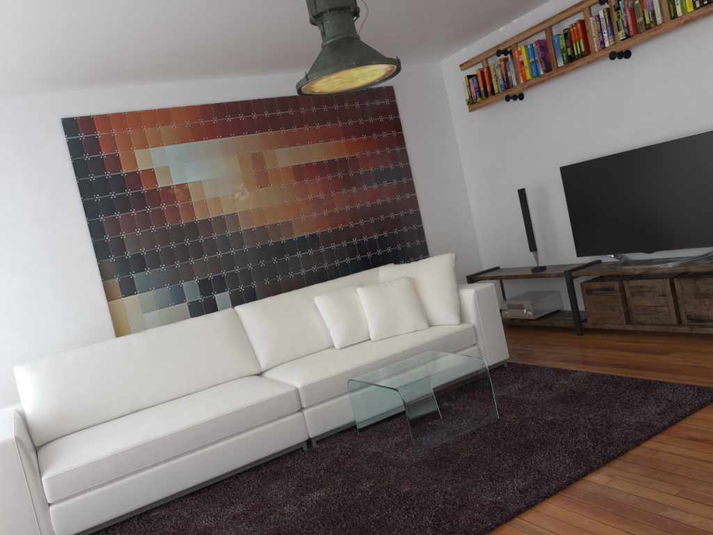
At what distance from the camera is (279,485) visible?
119 inches

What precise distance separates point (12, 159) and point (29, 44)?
1016 mm

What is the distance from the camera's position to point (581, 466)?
253 centimetres

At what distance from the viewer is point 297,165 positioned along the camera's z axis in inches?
199

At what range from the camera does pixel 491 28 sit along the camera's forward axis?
16.6ft

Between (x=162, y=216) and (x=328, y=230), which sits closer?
(x=162, y=216)

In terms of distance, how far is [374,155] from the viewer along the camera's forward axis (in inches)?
213

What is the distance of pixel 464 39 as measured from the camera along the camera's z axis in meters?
5.22

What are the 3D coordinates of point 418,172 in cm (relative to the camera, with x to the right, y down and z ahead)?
(56, -87, 566)

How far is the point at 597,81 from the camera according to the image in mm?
4468

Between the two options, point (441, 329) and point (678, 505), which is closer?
point (678, 505)

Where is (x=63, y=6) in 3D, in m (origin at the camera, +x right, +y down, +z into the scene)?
(-1.41, -1.25, 2.96)

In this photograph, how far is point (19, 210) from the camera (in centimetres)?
407

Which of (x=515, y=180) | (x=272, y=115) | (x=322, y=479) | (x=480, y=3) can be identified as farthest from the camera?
(x=515, y=180)

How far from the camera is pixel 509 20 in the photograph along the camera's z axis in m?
4.95

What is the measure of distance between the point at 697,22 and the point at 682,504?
301cm

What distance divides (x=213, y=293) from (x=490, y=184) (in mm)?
2676

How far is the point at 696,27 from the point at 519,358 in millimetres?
2394

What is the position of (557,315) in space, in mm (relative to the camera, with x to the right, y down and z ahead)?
(1657, 393, 5094)

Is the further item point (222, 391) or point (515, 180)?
point (515, 180)

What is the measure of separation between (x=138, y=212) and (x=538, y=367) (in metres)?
2.97

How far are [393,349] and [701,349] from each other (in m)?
1.85

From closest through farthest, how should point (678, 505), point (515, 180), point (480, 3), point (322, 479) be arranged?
point (678, 505) → point (322, 479) → point (480, 3) → point (515, 180)
